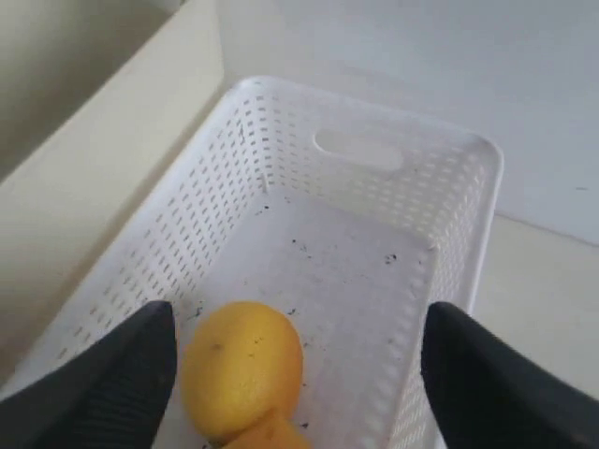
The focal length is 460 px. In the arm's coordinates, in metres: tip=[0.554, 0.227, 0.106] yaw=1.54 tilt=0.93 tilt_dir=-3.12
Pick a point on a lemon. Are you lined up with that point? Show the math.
Lemon: pixel (241, 367)
Where the gripper would land if lowered vertically: (312, 417)
Error right in the picture: about -0.029 m
Error up in the picture: about 0.013 m
Picture right, in the arm's axes = (cos(yaw), sin(yaw)) = (cos(1.54), sin(1.54)) = (0.031, 1.000)
Picture up, in the arm's axes = (-sin(yaw), cos(yaw)) = (-1.000, 0.031)
Move = error right * picture right + error up * picture up = -0.029 * (0.031, 1.000) + 0.013 * (-1.000, 0.031) = (-0.014, -0.029) m
Goal = tip + move = (0.554, 0.227) + (-0.014, -0.029) = (0.540, 0.198) m
Length of the move = sqrt((-0.014)^2 + (-0.029)^2) = 0.032 m
Lined up (within 0.02 m)? 0.032 >= 0.02, so no
